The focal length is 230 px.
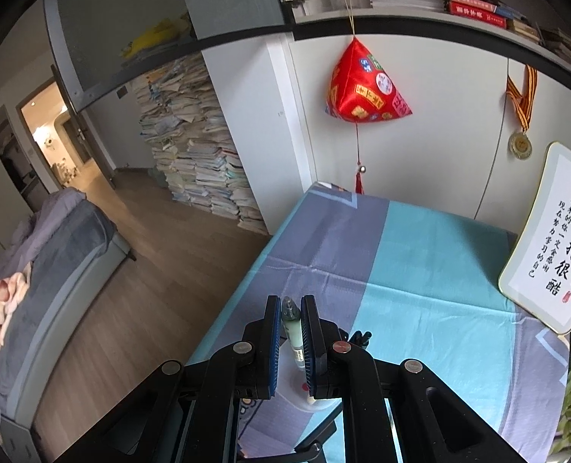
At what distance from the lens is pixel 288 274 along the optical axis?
355 mm

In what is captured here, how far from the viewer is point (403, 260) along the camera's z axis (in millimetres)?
325

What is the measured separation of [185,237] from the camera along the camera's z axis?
1.307 meters

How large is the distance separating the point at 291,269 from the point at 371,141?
16.45 inches

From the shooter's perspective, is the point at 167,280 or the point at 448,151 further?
the point at 167,280

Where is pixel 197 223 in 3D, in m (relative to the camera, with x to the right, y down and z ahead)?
(-0.539, -0.051, 1.366)

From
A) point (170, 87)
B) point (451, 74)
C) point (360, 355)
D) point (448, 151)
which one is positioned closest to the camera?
point (360, 355)

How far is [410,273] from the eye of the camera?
0.307 metres

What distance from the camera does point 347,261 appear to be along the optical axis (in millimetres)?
347

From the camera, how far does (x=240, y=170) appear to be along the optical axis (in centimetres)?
99.4

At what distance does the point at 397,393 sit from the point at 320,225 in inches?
14.08

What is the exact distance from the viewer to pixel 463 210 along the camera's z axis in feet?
1.721

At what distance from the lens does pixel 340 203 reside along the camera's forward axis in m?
0.441

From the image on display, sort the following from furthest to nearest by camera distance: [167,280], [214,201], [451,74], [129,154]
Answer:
1. [129,154]
2. [214,201]
3. [167,280]
4. [451,74]

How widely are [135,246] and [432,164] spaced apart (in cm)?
168.2

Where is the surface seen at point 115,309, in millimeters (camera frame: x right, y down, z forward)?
(-975, 429, 1023)

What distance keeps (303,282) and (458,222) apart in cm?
30.6

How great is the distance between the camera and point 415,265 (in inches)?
12.31

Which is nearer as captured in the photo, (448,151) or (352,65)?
(352,65)

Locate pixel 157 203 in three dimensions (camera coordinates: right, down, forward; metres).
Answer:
(-1.027, -0.234, 1.683)

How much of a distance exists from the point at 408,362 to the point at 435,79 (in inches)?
21.51

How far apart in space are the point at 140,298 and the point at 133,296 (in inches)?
2.57

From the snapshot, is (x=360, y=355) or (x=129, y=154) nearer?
(x=360, y=355)
